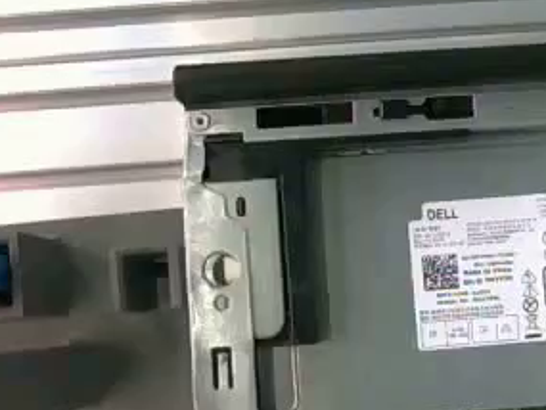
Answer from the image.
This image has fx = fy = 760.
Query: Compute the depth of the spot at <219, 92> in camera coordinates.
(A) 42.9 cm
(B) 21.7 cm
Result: (B)
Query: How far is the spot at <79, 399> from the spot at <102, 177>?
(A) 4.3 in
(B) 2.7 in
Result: (A)
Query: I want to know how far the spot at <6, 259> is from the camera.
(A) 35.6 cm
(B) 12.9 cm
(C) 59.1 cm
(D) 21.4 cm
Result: (A)
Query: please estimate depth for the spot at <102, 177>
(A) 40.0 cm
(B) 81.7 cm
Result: (A)
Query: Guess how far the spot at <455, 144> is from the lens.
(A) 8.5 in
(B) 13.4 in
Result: (A)
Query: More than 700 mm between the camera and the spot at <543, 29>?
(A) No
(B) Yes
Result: (A)
